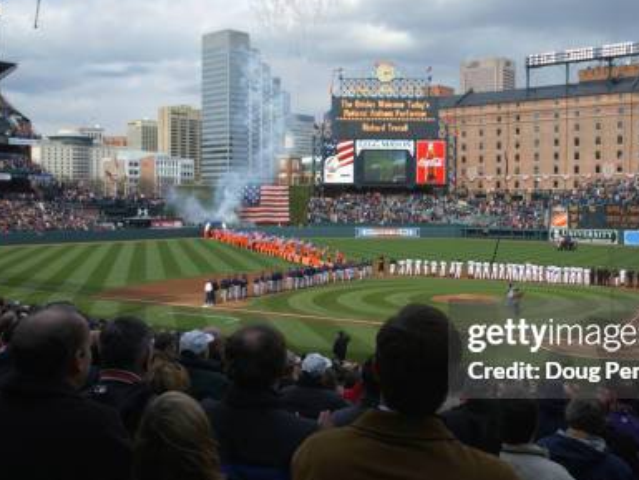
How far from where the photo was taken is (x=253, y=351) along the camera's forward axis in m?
4.09

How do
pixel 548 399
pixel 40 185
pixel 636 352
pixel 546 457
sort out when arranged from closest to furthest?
pixel 546 457
pixel 548 399
pixel 636 352
pixel 40 185

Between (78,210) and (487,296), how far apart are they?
50.3 meters

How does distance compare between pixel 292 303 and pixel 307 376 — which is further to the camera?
pixel 292 303

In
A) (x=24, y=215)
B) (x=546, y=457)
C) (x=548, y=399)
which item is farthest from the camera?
(x=24, y=215)

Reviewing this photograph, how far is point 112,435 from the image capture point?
3370 millimetres

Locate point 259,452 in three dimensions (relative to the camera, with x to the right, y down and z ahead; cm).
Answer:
(-29, 104, 373)

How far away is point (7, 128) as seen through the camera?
75.3 metres

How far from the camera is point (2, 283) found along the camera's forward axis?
111 ft

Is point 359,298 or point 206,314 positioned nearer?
point 206,314

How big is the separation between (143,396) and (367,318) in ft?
72.6

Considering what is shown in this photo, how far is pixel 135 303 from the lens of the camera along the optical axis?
29.0 metres

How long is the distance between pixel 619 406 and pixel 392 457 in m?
5.84

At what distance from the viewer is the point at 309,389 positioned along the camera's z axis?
20.4 feet

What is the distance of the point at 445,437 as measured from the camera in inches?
101

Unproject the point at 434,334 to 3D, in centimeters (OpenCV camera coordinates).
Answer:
(42, 35, 275)

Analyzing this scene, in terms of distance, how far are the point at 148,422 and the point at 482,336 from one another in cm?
469

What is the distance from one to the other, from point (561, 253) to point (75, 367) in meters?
51.6

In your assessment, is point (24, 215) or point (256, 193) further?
point (256, 193)

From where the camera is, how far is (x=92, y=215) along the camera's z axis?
7183 cm

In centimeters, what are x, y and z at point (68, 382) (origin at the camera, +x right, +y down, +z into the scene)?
(-118, 67, 361)

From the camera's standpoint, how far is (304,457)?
276cm

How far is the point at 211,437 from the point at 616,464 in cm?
275
